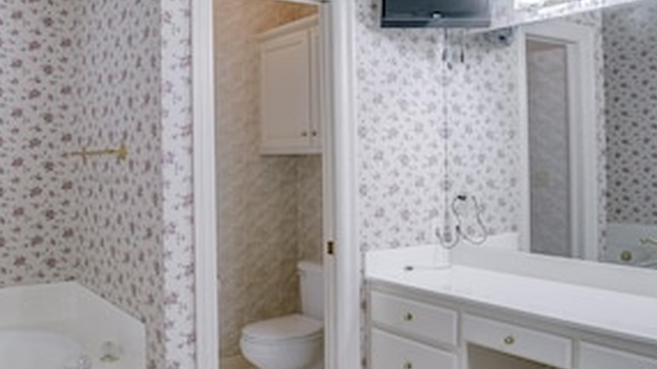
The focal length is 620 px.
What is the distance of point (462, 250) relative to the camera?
3033 millimetres

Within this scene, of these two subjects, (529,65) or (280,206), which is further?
(280,206)

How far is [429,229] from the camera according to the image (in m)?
3.03

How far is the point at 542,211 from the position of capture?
2770 millimetres

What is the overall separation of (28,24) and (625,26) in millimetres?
2727

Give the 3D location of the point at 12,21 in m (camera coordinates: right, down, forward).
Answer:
(-1.63, -0.84, 2.98)

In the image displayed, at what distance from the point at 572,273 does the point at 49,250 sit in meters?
2.49

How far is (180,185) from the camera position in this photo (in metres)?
2.27

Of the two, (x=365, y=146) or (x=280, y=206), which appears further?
(x=280, y=206)

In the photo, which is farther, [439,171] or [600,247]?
[439,171]

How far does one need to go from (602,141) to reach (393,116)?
2.76 feet

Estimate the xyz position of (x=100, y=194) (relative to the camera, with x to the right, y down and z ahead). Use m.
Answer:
(-1.10, 0.05, 2.85)

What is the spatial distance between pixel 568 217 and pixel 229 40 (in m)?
2.20

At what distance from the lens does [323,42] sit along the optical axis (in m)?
2.74

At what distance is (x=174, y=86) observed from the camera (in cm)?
225

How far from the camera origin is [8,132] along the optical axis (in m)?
2.99

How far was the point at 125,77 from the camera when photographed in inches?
99.0

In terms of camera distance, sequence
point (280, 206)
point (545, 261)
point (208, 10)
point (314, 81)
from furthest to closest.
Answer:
1. point (280, 206)
2. point (314, 81)
3. point (545, 261)
4. point (208, 10)

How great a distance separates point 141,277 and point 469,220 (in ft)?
4.99

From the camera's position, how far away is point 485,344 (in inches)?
91.7

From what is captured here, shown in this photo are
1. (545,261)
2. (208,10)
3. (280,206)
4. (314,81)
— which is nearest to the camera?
(208,10)

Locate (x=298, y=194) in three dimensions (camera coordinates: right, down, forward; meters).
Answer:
(-0.22, 0.06, 4.11)

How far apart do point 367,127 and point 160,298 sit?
1.17 meters
